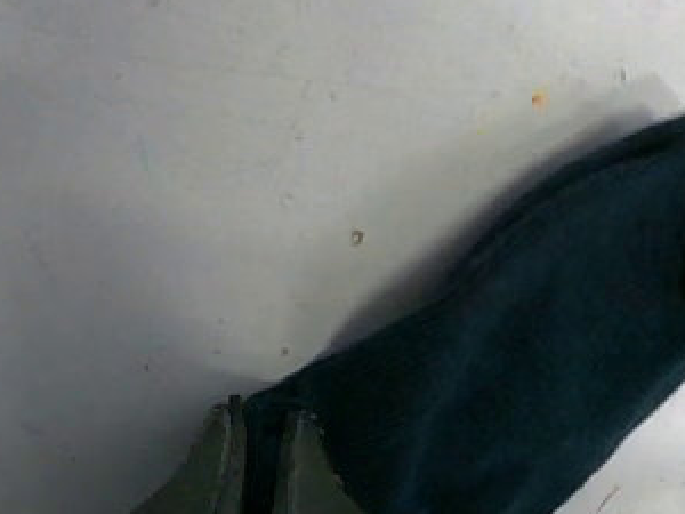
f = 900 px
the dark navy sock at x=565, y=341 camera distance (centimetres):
17.6
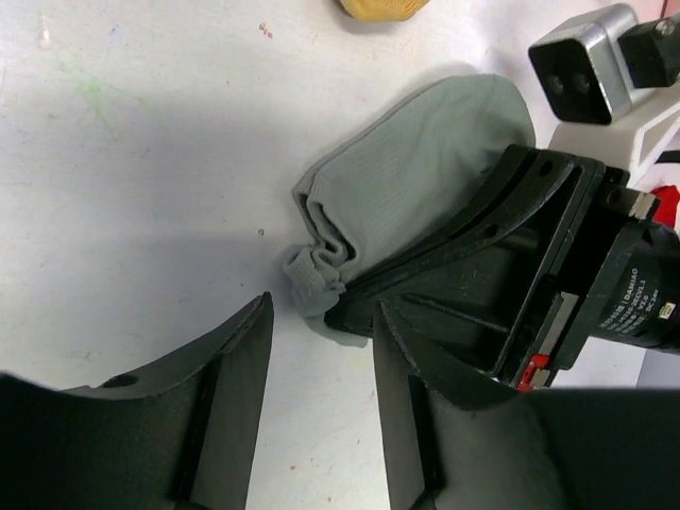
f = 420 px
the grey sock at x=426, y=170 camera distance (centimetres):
21.0
